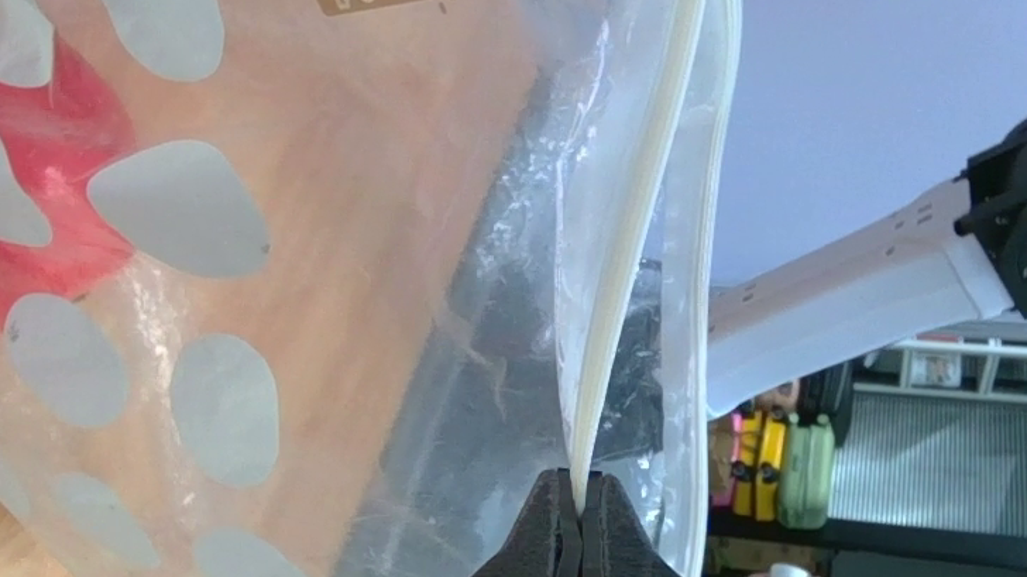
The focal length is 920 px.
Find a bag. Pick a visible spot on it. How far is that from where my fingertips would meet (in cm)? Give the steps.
Where the fingertips would meet: at (581, 494), depth ≈ 14.9 cm
Bag: at (807, 471), depth ≈ 435.8 cm
Ahead = object depth − fingertip depth = 435.8 − 14.9 = 420.9 cm
Right of the fingertips ≈ 105.6 cm
Down from the fingertips ≈ 43.1 cm
Total distance = √(ahead² + right² + down²) = √(420.9² + 105.6² + 43.1²) = 436.1 cm
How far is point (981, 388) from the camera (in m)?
4.619
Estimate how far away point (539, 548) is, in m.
0.108
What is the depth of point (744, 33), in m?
0.721
